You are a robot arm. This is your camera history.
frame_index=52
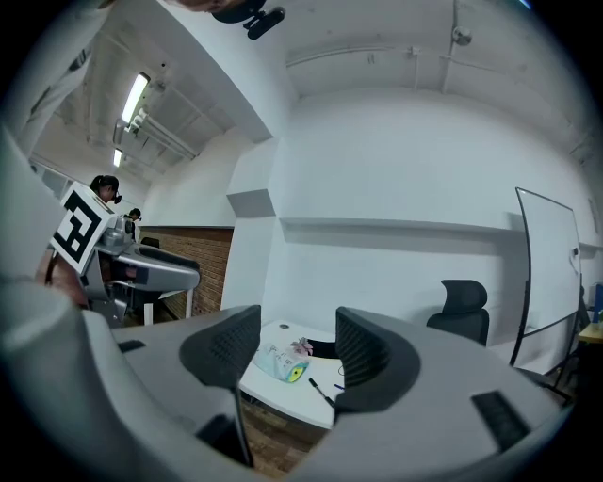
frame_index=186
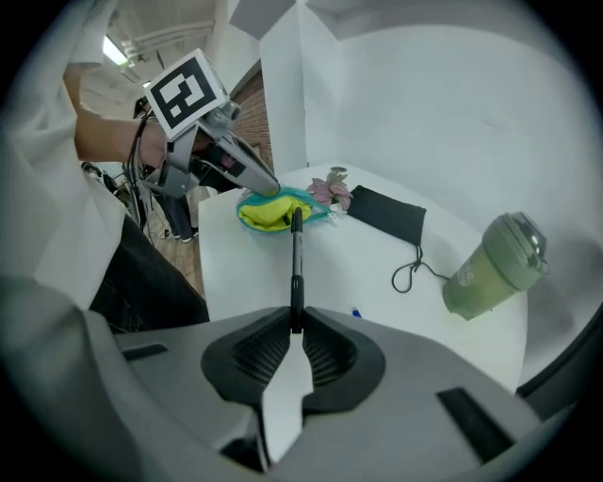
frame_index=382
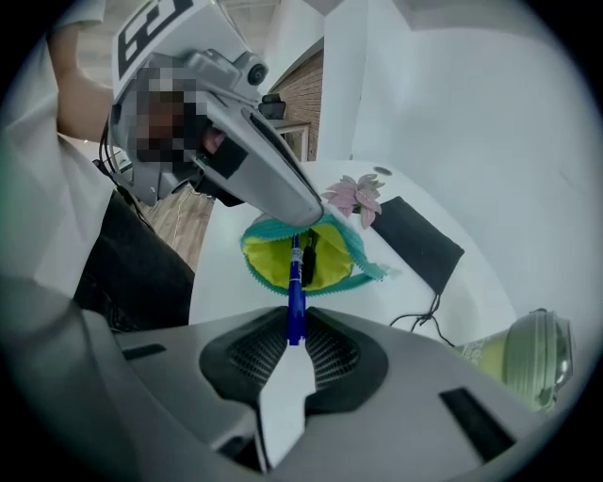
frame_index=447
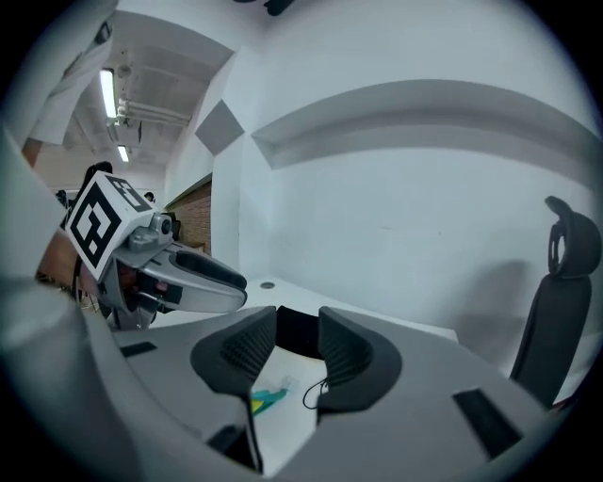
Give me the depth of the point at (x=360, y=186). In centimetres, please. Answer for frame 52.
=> 84.9 cm.
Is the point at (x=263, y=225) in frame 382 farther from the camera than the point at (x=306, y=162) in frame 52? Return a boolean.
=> False
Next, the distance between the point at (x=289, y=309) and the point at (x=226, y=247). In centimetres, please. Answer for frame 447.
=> 51.9 cm.
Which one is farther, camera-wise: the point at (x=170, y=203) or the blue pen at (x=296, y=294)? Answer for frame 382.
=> The point at (x=170, y=203).
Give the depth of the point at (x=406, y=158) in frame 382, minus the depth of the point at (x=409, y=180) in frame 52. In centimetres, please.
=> -30.5 cm.
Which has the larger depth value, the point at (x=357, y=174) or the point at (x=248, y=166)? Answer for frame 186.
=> The point at (x=357, y=174).
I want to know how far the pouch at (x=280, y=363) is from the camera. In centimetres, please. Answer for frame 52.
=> 40.4 cm.
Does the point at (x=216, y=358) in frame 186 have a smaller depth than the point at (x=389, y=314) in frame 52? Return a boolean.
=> True
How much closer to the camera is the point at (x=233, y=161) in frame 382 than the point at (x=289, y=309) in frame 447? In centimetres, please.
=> 36.4 cm.
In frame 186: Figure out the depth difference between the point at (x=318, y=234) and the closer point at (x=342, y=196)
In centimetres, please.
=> 3.5 cm.
